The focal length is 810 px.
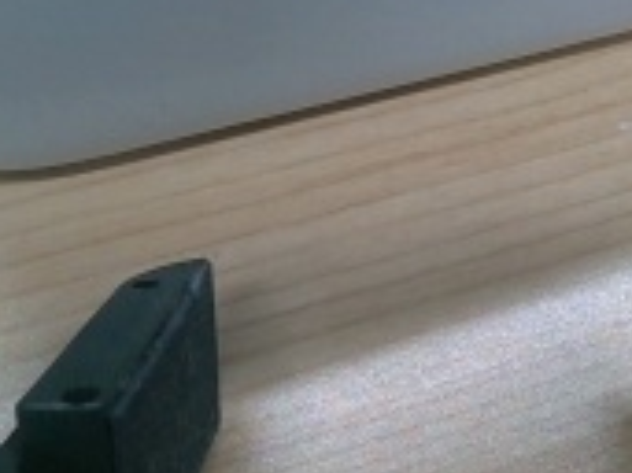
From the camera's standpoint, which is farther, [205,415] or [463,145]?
[463,145]

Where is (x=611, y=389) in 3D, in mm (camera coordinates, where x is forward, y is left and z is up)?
(108, -41, -21)

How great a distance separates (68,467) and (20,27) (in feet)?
0.194

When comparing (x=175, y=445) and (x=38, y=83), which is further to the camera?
(x=38, y=83)

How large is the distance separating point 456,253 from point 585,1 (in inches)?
1.83

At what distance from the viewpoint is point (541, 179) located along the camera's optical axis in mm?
127

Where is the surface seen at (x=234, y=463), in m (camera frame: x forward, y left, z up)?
(0.105, 0.011, -0.030)

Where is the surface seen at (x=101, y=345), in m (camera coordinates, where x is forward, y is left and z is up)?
(0.076, 0.020, -0.010)

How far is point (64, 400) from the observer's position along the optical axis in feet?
0.222

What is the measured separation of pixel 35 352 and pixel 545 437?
0.235ft

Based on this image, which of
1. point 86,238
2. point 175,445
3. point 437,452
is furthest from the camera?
point 86,238

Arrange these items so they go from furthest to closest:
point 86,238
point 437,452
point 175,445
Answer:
point 86,238 → point 437,452 → point 175,445

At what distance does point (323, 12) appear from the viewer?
0.375 feet

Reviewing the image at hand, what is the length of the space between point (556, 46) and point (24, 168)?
0.089 metres

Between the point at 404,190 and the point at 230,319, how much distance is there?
0.112 ft

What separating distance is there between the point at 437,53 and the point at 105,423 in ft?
0.283

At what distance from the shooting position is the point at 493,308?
0.378ft

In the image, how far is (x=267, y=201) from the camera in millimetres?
127

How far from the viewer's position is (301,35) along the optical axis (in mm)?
117

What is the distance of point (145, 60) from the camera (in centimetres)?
11.3

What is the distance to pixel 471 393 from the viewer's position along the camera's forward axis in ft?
0.355

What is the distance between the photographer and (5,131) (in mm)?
119
